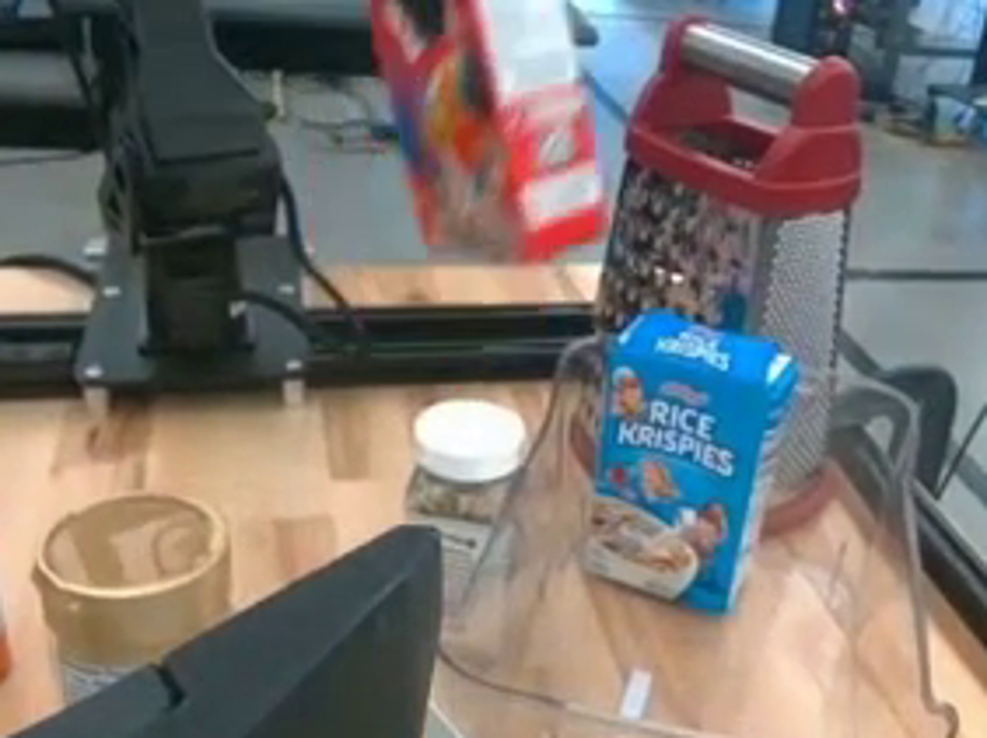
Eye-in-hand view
1. Does a leftward nudge carry the blue cereal box near (701,386) away from the centre or toward the centre of the image?
1) away from the centre 2) toward the centre
2
2. If the image were cropped to keep only x >= width / 2, would the blue cereal box near (701,386) be cut out?
1) yes 2) no
2
3. To tow the metal grater further from the centre of the photo, which side of it should the rope be tied to, left or right?
1) right 2) left
1
4. For the longest reach from an image edge to the metal grater, should the arm enter from the right or left edge?
1) right 2) left
2
